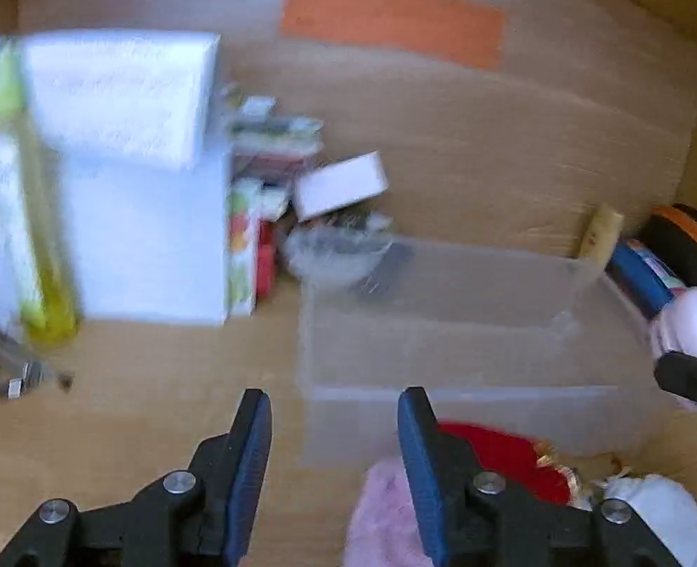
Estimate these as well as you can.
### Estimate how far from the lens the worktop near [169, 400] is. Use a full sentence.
The camera sees the worktop near [169, 400] at a depth of 0.252 m.

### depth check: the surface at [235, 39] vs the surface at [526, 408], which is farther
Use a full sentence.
Of the surface at [235, 39] and the surface at [526, 408], the more remote from the camera is the surface at [235, 39].

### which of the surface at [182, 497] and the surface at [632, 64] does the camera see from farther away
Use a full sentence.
Checking the surface at [182, 497] against the surface at [632, 64], the farther from the camera turns out to be the surface at [632, 64].

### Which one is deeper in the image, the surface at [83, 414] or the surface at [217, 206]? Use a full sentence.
In terms of distance to the camera, between the surface at [217, 206] and the surface at [83, 414] the larger belongs to the surface at [217, 206].

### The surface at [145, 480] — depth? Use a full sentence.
The depth at the surface at [145, 480] is 0.200 m.

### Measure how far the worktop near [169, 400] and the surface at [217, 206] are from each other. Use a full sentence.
The surface at [217, 206] lies at a distance from the worktop near [169, 400] of about 0.133 m.

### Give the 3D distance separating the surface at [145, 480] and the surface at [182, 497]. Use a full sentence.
The 3D distance between the surface at [145, 480] and the surface at [182, 497] comes to 0.168 m.

